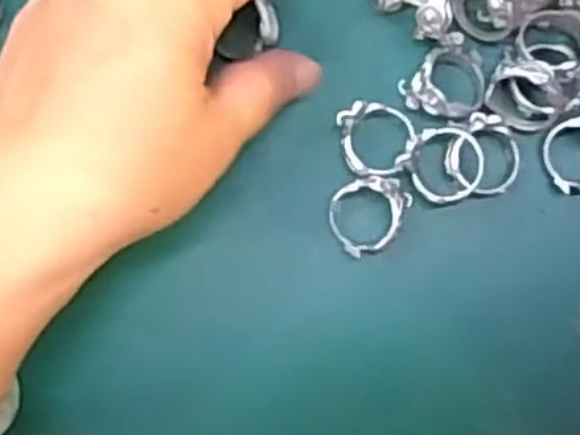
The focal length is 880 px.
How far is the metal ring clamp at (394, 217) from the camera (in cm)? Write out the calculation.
Endpoints: (328, 204), (411, 204)
Real span ≈ 2.8 cm
Span in pixels = 411 − 328 = 83 px
Distance = focal length × real span / span in pixels = 880 × 2.8 / 83 = 29.7 cm
